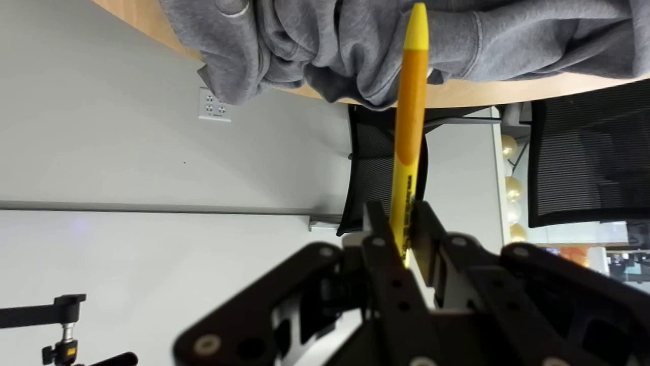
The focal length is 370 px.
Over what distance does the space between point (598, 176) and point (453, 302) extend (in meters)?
1.241

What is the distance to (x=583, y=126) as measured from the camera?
110.2cm

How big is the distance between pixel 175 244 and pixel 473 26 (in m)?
1.261

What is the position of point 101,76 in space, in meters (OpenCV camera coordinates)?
(-0.760, -0.359, 1.250)

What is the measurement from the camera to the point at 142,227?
1.273 metres

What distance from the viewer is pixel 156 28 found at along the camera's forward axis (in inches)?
16.90

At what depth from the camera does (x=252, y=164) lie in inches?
57.48

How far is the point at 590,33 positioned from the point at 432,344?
0.431 m

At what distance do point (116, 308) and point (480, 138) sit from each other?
1782mm

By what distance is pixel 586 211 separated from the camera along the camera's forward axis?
3.615ft

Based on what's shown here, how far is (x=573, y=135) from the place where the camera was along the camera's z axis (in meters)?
1.109

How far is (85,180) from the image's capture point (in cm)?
120.8

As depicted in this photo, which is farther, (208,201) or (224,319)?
(208,201)

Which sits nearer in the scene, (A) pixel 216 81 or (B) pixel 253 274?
(A) pixel 216 81

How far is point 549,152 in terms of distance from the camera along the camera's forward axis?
1.126 m

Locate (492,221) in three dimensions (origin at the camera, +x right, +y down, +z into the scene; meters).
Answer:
(0.841, 0.195, 1.912)

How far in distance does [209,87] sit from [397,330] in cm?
48.2

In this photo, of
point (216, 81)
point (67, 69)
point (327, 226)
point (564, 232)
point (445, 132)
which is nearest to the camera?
point (216, 81)

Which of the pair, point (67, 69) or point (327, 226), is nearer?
point (67, 69)

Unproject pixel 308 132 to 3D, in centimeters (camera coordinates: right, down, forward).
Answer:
(-8.5, -22.1, 160.2)

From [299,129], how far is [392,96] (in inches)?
47.88

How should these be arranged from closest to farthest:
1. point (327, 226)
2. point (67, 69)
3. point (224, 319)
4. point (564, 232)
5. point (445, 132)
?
point (224, 319) → point (67, 69) → point (327, 226) → point (445, 132) → point (564, 232)

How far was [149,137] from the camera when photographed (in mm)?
1302
